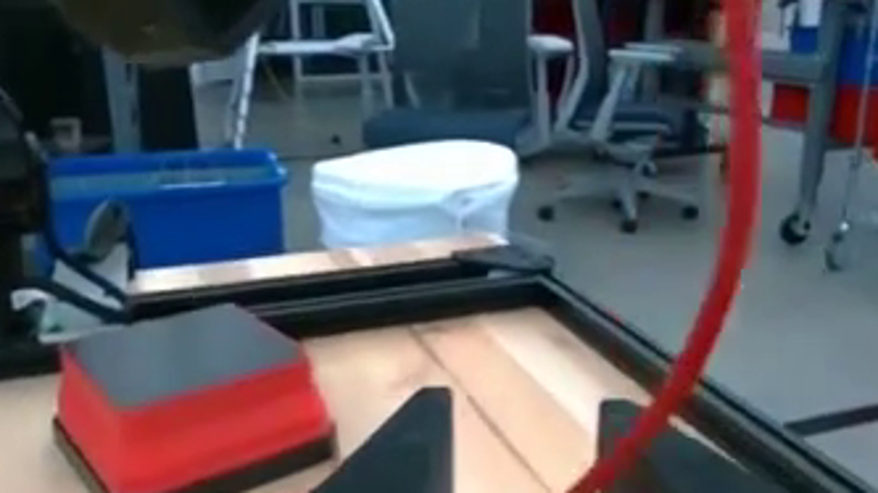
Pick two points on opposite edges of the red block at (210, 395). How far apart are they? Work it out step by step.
Actual size ≈ 12.5 cm
Endpoints: (65, 449), (307, 360)
Apparent size = √((307 - 65)² + (449 - 360)²) = 258 px
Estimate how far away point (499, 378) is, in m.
0.509
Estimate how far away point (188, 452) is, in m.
0.377
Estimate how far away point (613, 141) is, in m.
3.486
